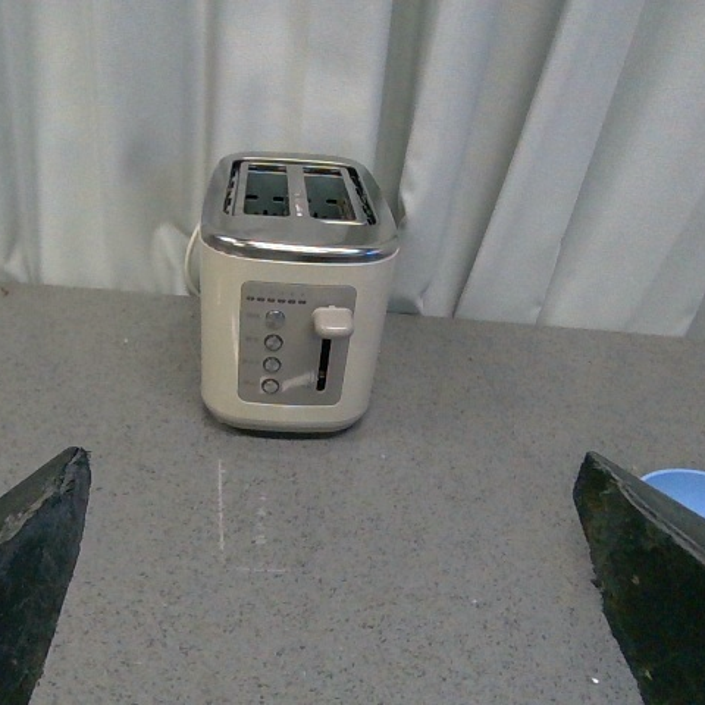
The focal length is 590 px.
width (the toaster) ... 6 in
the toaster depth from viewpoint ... 16 in
